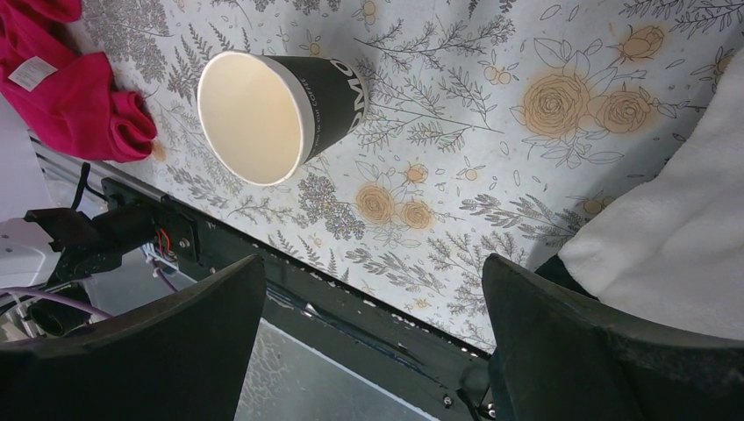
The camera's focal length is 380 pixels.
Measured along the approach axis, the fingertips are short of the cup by 14.9 cm.
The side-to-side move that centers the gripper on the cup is 7.0 cm left.
